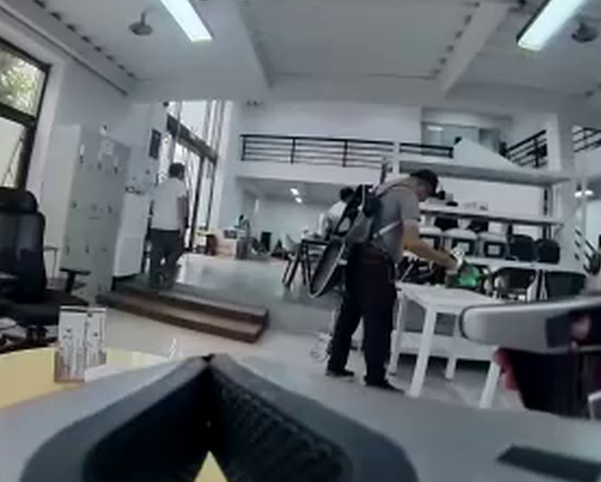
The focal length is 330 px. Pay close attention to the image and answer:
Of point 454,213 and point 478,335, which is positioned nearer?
point 478,335

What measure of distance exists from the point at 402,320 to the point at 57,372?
2.73 m

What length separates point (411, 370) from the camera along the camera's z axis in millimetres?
2898

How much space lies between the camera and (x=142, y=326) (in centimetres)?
280.8

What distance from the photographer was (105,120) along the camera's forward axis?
132.39 inches

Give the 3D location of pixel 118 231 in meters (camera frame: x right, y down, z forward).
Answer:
(-2.075, -0.076, 3.368)

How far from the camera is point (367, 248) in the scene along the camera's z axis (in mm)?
2324

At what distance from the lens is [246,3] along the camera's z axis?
7.476 feet

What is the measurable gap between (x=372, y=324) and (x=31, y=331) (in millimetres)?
2223

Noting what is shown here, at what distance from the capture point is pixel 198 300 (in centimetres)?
350.2

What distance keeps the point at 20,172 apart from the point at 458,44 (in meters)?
4.48

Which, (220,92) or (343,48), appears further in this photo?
(220,92)

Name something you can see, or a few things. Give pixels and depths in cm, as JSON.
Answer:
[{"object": "container", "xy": [79, 346], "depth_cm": 52.0}]

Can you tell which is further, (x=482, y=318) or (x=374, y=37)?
(x=374, y=37)

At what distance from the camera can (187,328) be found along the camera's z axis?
10.060ft

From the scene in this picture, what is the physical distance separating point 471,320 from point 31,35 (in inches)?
143.42

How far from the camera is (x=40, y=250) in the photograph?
1.73m

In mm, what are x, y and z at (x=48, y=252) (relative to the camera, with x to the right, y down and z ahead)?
(-2102, 161, 2240)
